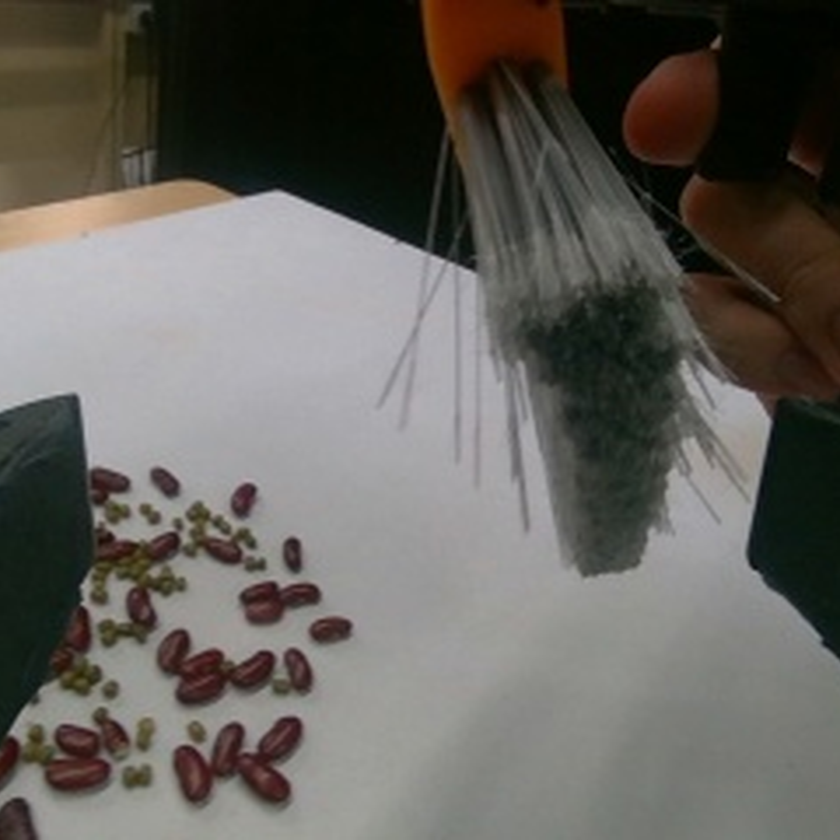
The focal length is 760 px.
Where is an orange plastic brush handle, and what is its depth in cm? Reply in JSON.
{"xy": [488, 40], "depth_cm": 11.7}
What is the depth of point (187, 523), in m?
0.290
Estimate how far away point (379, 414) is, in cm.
37.8
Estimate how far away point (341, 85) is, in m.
1.042
